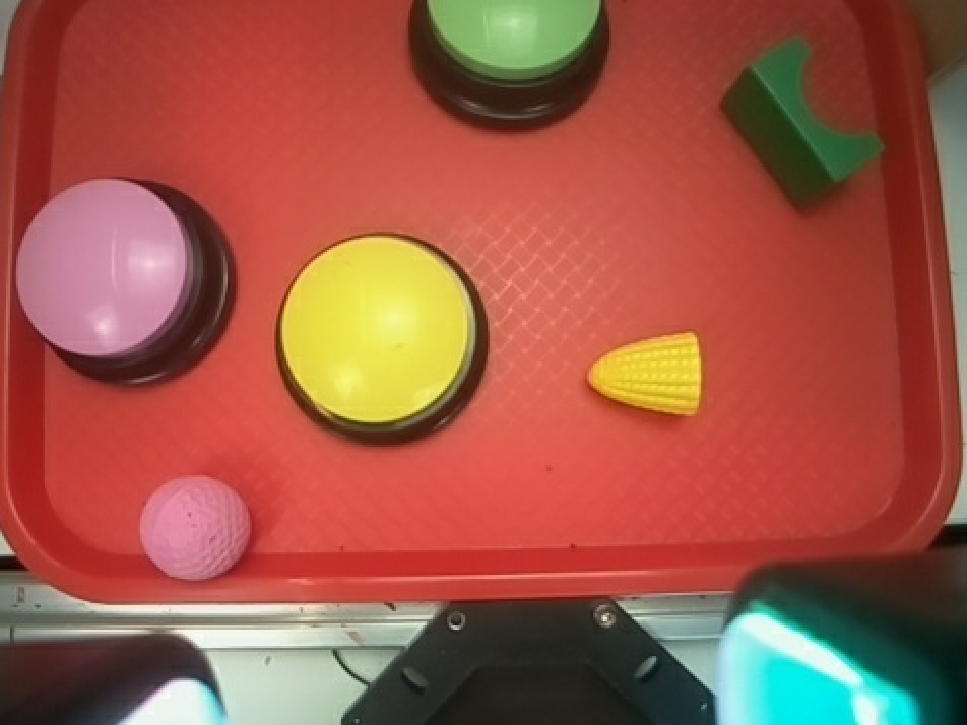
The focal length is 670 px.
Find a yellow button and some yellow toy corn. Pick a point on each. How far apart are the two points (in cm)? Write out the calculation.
Yellow button: at (382, 332), depth ≈ 25.3 cm
Yellow toy corn: at (649, 372), depth ≈ 26.6 cm
Offset in the image plane ≈ 10.5 cm
Depth offset = 26.6 - 25.3 = 1.3 cm
Distance = sqrt(offset in the image plane^2 + depth offset^2) = sqrt(10.5^2 + 1.3^2) = 10.6 cm
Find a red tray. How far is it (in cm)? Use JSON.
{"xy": [472, 545], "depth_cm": 28.6}
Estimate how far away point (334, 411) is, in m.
0.256
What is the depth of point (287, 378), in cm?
27.5
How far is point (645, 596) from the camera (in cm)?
28.8
